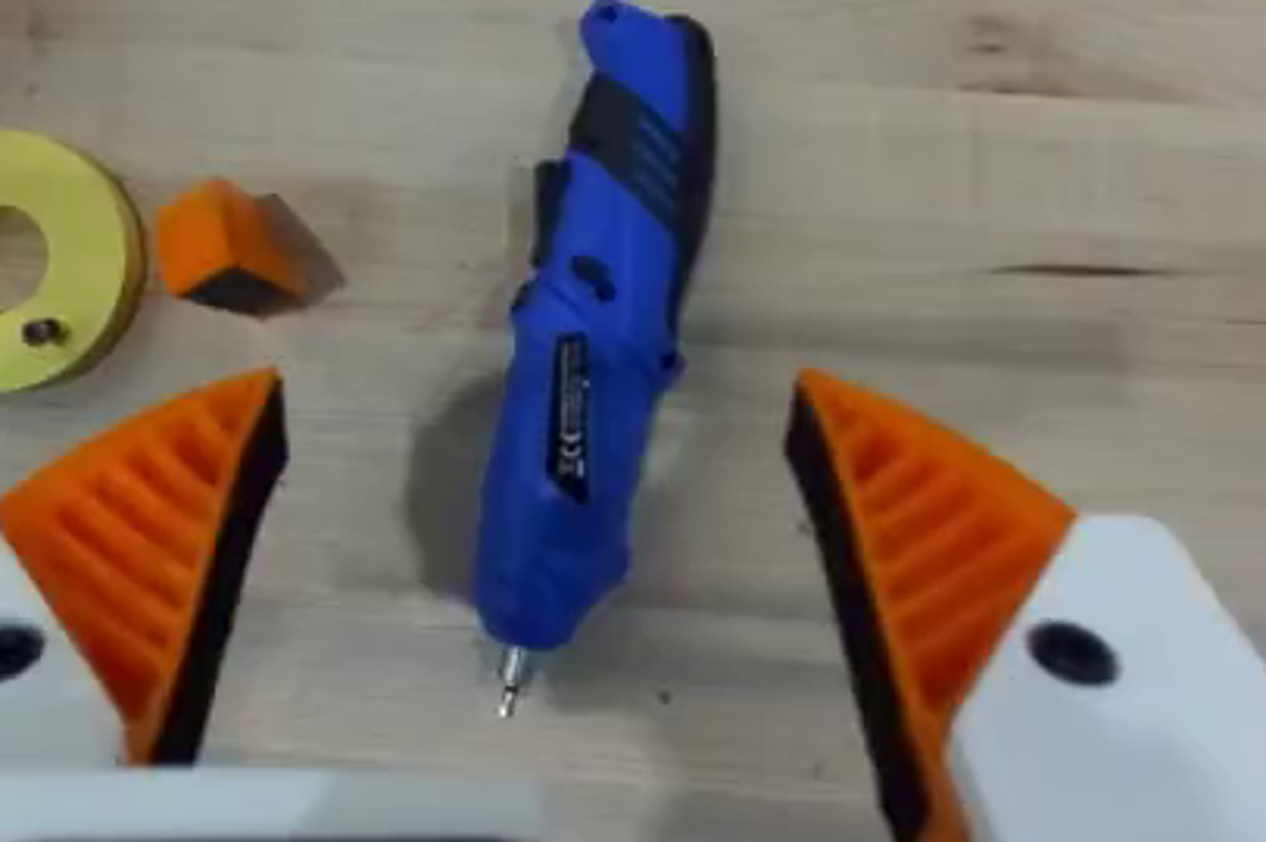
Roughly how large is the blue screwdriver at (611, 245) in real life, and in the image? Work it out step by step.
Real size ≈ 20.0 cm
Endpoints: (539, 648), (654, 13)
Size in pixels = √((654 - 539)² + (648 - 13)²) = 645 px
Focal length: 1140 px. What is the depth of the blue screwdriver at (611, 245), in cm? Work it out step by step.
Distance = focal length × real size / size in pixels = 1140 × 20.0 / 645 = 35.3 cm
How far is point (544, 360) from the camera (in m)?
0.349
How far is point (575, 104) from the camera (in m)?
0.393
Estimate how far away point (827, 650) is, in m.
0.380
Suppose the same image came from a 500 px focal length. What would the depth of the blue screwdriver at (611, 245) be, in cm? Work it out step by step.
Distance = focal length × real size / size in pixels = 500 × 20.0 / 645 = 15.5 cm
